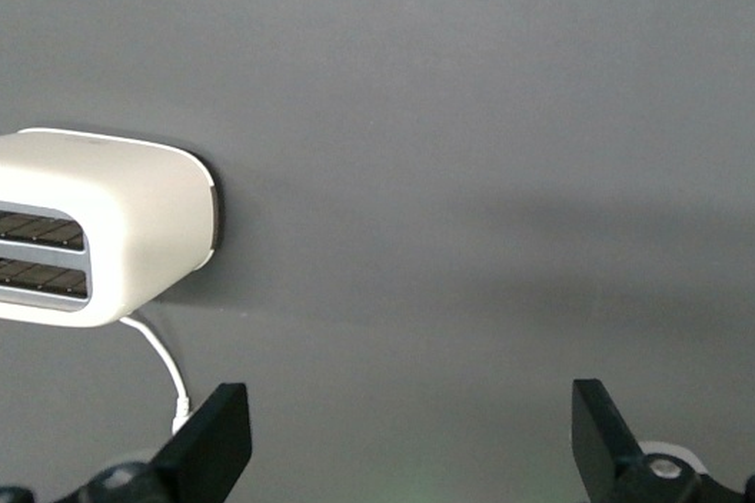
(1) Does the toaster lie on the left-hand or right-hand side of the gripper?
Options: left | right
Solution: left
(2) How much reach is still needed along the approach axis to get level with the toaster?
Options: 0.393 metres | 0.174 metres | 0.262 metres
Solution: 0.262 metres
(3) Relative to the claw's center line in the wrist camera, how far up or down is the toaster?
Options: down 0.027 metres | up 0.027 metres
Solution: up 0.027 metres
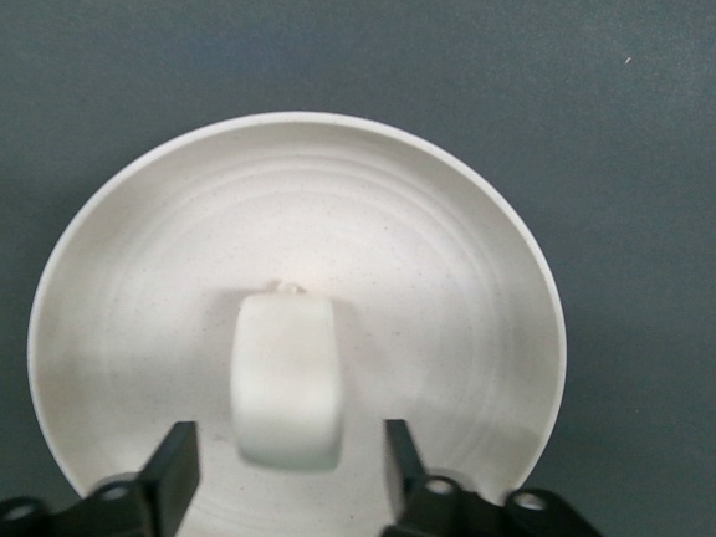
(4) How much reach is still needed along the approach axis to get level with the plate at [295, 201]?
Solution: 0.022 metres
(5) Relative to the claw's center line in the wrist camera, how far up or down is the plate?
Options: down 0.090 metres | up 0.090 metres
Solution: up 0.090 metres
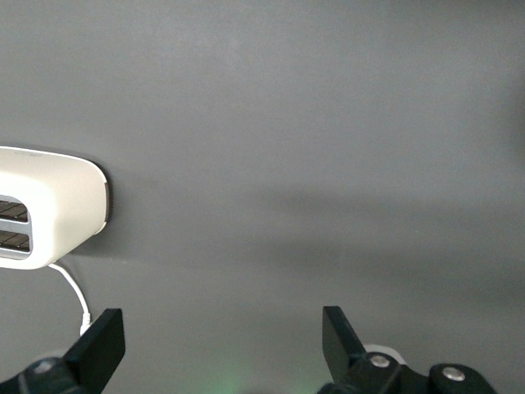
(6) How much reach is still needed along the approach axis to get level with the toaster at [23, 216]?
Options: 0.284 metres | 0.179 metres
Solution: 0.284 metres
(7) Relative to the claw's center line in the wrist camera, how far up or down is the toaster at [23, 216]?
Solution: up 0.016 metres
